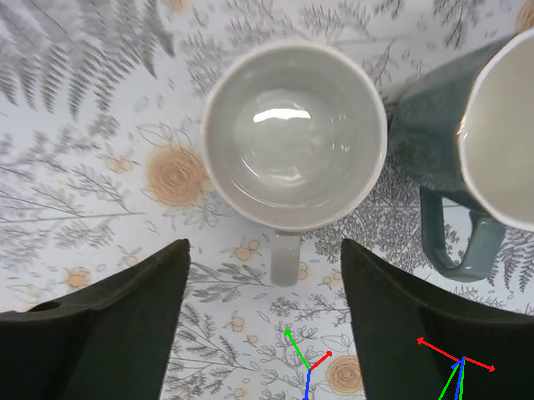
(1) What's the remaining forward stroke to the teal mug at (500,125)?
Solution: 7.6 centimeters
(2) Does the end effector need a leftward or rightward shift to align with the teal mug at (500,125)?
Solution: right
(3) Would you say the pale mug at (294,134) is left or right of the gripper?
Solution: right
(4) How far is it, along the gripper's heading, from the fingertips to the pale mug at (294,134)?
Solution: 11.0 centimeters
